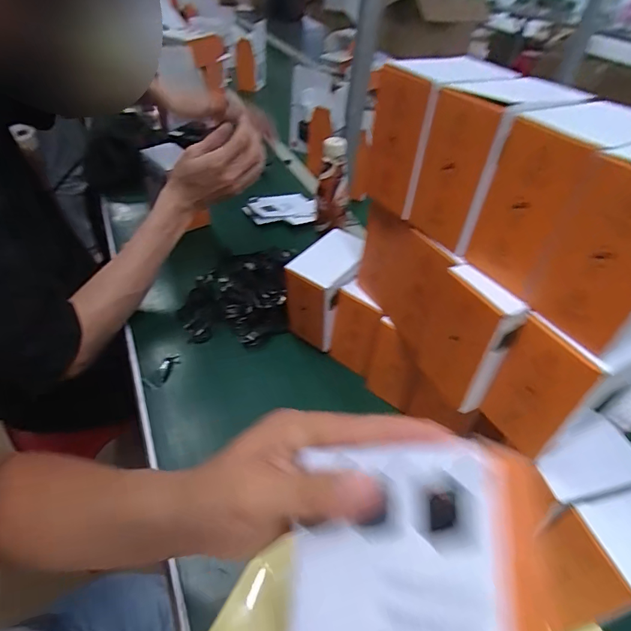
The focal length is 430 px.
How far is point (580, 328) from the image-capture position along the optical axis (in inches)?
11.03

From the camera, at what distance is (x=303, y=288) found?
19.44 inches

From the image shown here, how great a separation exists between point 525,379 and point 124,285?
46.9cm

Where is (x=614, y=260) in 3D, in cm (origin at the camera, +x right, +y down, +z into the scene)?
(17.3, -3.2, 24.8)

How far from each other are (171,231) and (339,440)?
1.409 feet

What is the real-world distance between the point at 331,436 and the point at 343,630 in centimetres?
8.0

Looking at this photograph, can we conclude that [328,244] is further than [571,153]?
Yes

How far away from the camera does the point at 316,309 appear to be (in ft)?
1.676

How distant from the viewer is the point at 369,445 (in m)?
0.204

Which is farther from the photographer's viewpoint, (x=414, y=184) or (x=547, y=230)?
(x=414, y=184)

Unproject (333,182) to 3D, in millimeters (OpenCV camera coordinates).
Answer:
(29, -213, 685)

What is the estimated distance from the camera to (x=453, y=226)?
1.135 ft

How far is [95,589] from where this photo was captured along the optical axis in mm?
472

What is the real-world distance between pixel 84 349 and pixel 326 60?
3.997 ft

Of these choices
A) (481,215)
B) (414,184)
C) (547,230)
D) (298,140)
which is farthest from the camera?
(298,140)

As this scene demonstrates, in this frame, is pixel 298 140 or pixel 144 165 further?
pixel 298 140

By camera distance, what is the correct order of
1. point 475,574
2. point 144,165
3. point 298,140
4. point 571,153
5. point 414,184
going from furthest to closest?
point 298,140 > point 144,165 > point 414,184 > point 571,153 > point 475,574

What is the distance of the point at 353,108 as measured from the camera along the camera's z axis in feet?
2.250

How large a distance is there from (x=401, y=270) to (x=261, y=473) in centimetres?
26.3

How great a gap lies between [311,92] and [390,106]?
58.6 cm

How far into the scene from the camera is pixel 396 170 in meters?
0.369

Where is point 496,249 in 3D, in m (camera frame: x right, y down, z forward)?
(0.135, -0.049, 0.319)

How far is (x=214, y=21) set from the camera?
1024 millimetres
